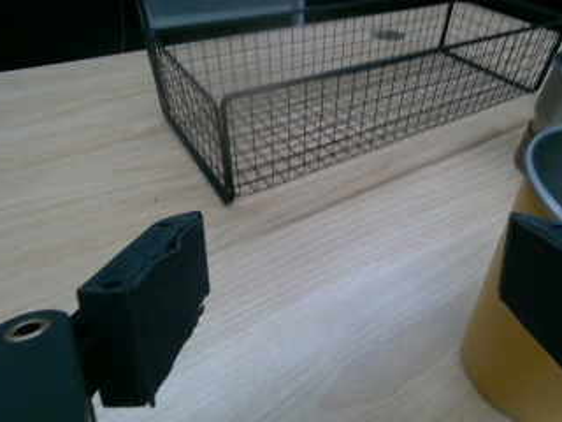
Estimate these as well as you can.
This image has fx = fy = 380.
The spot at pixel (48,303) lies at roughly 21.7 centimeters from the camera.
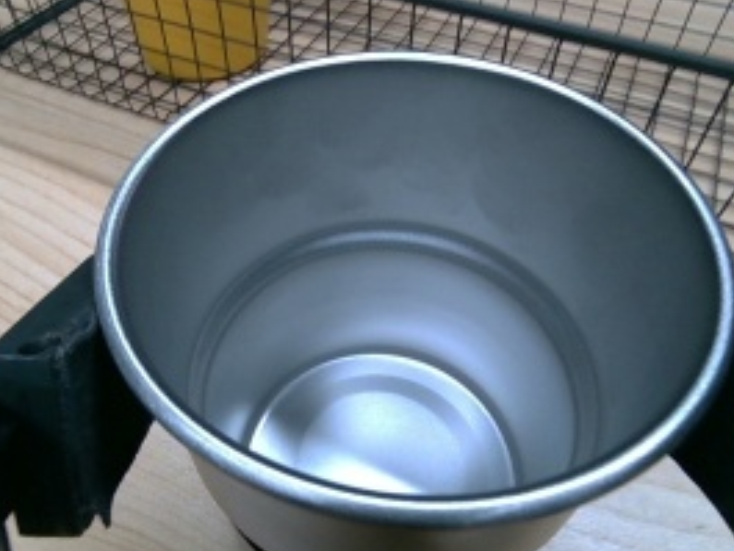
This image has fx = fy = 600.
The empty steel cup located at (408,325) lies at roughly 12.1 centimeters from the camera.
